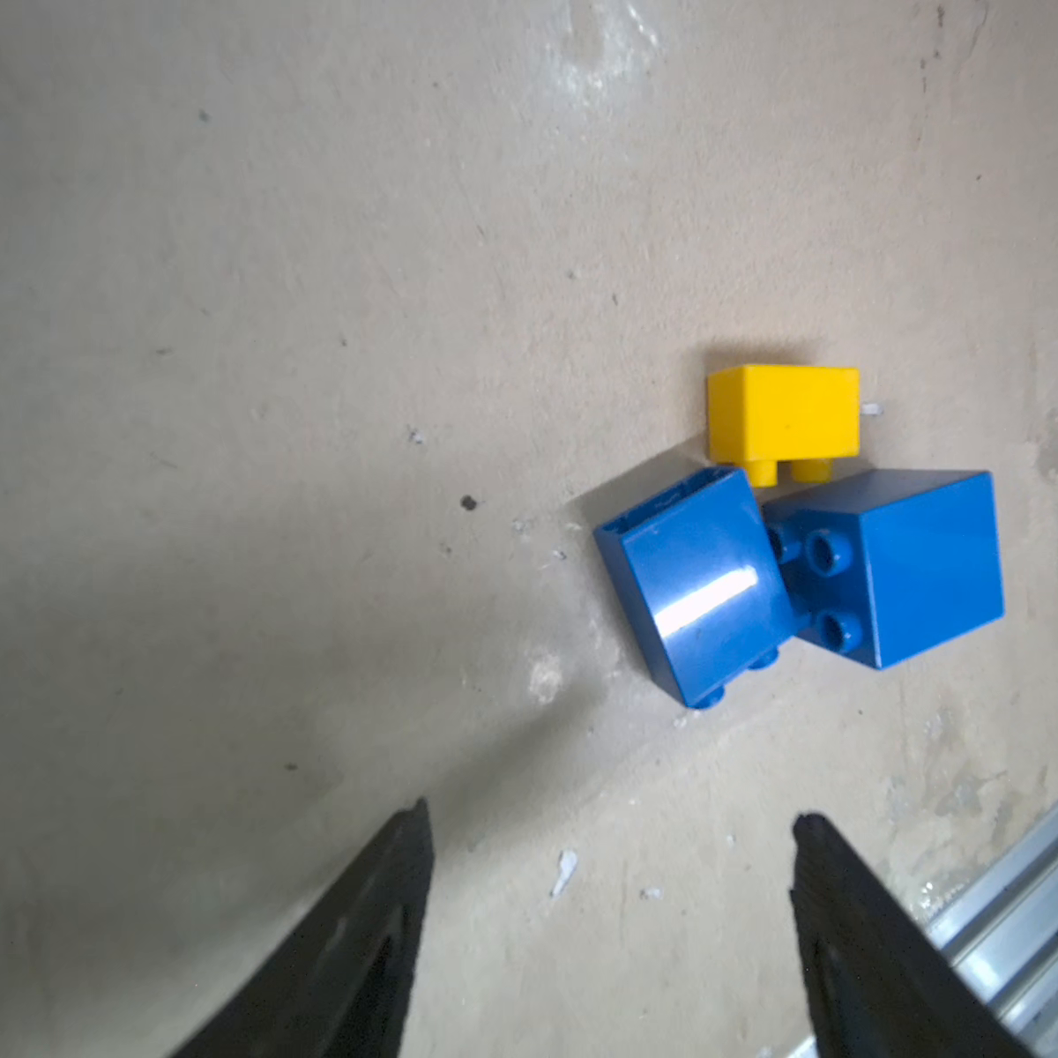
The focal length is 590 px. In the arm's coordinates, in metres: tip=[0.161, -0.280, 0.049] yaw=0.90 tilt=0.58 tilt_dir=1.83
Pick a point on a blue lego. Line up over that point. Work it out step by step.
Blue lego: pixel (886, 553)
Spot straight below the gripper: (543, 759)
Gap right in the picture ≈ 0.062 m
Gap up in the picture ≈ 0.042 m
Picture right, in the arm's axes = (cos(yaw), sin(yaw)) = (cos(0.90), sin(0.90)) = (0.622, 0.783)
Picture up, in the arm's axes = (-sin(yaw), cos(yaw)) = (-0.783, 0.622)
Move = gap right × picture right + gap up × picture up = 0.062 × (0.622, 0.783) + 0.042 × (-0.783, 0.622) = (0.006, 0.075) m
Target = tip + move = (0.161, -0.280) + (0.006, 0.075) = (0.167, -0.205) m
Distance to move = √(0.006² + 0.075²) = 0.075 m
Already lined up (within 0.02 m)? 0.075 ≥ 0.02, so no
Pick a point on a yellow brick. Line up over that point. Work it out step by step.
Yellow brick: pixel (780, 409)
Spot straight below the gripper: (543, 759)
Gap right in the picture ≈ 0.047 m
Gap up in the picture ≈ 0.071 m
Picture right, in the arm's axes = (cos(yaw), sin(yaw)) = (cos(0.90), sin(0.90)) = (0.622, 0.783)
Picture up, in the arm's axes = (-sin(yaw), cos(yaw)) = (-0.783, 0.622)
Move = gap right × picture right + gap up × picture up = 0.047 × (0.622, 0.783) + 0.071 × (-0.783, 0.622) = (-0.026, 0.081) m
Target = tip + move = (0.161, -0.280) + (-0.026, 0.081) = (0.135, -0.199) m
Distance to move = √((-0.026)² + 0.081²) = 0.085 m
Already lined up (within 0.02 m)? 0.085 ≥ 0.02, so no
